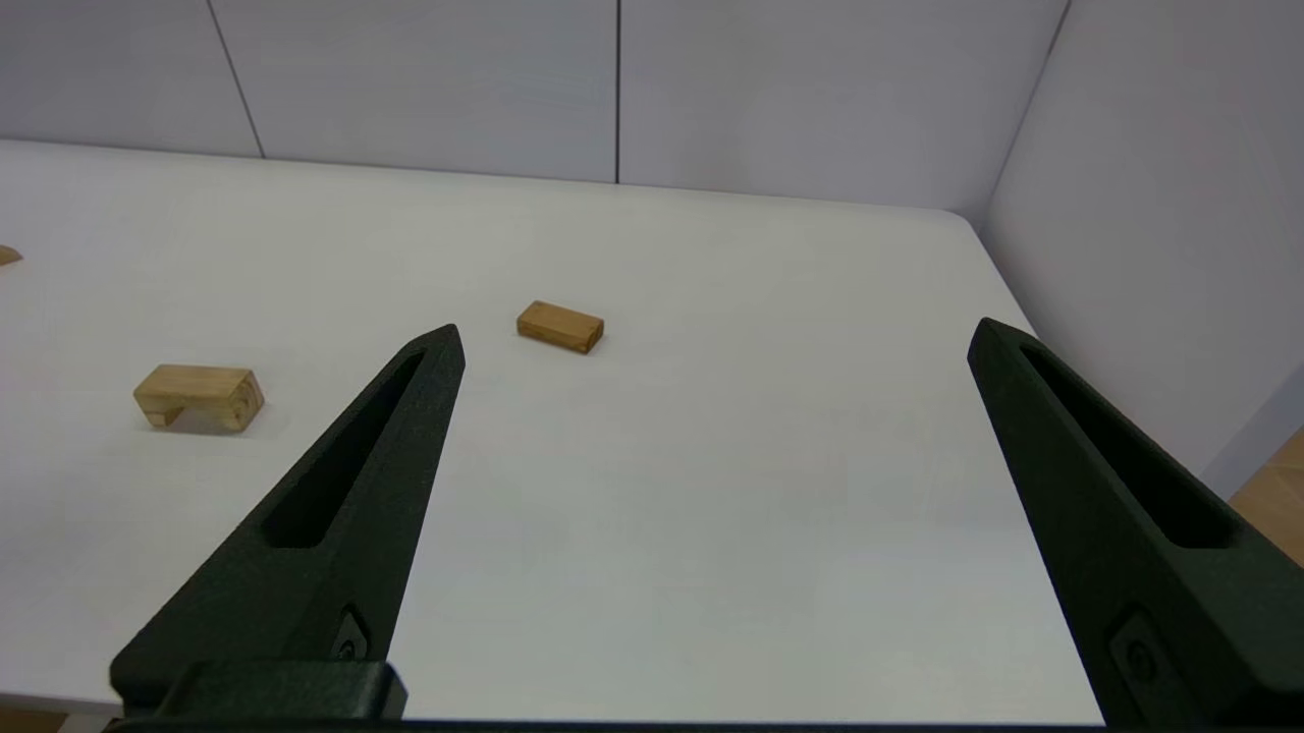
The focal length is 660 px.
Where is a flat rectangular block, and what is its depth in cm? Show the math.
Location: (559, 326)
Edges: (519, 314), (599, 338)
Size in the image = sqrt((599 - 519)^2 + (338 - 314)^2) = 84 px
Physical size ≈ 6.3 cm
Depth = focal length * physical size / size in the image = 660 * 6.3 / 84 = 49.5 cm
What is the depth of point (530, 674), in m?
0.30
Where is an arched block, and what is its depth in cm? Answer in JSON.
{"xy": [199, 397], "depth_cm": 38.1}
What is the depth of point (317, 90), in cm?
64.6
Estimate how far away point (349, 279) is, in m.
0.53
